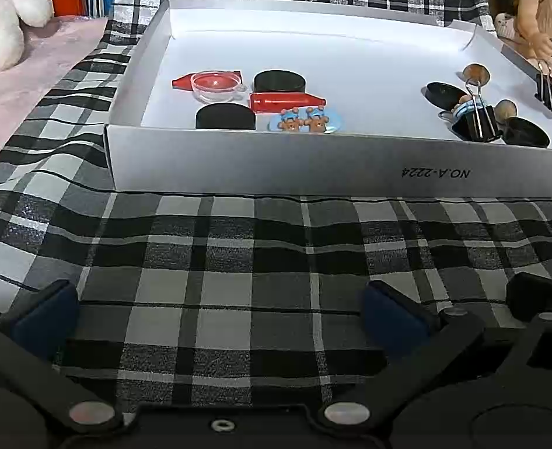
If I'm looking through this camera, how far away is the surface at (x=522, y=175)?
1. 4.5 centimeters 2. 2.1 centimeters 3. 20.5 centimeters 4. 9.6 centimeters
3
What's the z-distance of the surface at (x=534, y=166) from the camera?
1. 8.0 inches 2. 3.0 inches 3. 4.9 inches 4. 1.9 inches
1
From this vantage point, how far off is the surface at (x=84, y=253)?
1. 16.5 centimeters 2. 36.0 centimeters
1
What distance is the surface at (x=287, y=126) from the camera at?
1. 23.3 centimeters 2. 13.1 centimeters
1
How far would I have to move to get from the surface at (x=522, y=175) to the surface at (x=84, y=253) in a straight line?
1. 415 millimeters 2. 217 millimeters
2
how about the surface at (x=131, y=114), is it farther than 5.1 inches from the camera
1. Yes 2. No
1
